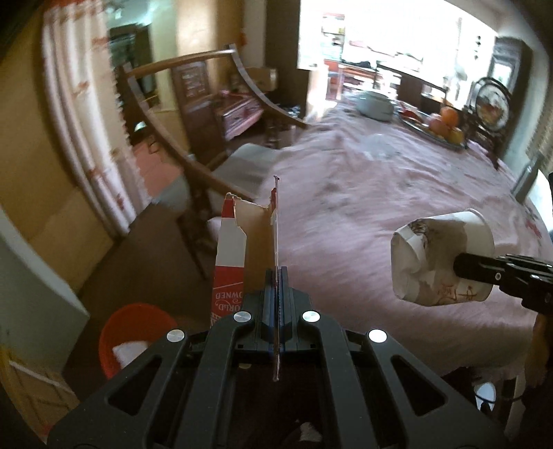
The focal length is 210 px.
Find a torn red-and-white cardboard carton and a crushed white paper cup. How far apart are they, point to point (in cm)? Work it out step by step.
Torn red-and-white cardboard carton: at (246, 245), depth ≈ 12.3 cm
Crushed white paper cup: at (427, 245), depth ≈ 12.8 cm
Gap across the image ≈ 12.8 cm
Depth gap = 12.8 − 12.3 = 0.5 cm
Total distance = √(gap across the image² + depth gap²) = √(12.8² + 0.5²) = 12.8 cm
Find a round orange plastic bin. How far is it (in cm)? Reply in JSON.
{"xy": [139, 322], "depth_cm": 34.8}
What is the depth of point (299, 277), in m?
0.198
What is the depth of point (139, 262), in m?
1.083
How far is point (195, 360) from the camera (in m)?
0.062
